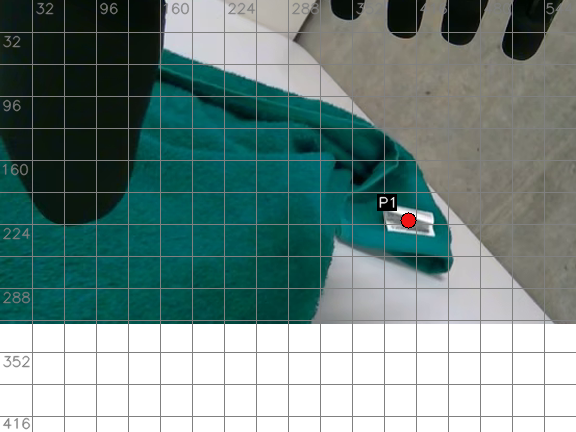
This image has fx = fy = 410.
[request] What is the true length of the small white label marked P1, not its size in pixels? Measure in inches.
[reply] 2 in, roughly.
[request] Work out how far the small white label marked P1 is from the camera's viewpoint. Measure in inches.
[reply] Roughly 14 in from the viewpoint.
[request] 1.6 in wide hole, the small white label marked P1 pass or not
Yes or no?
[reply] yes
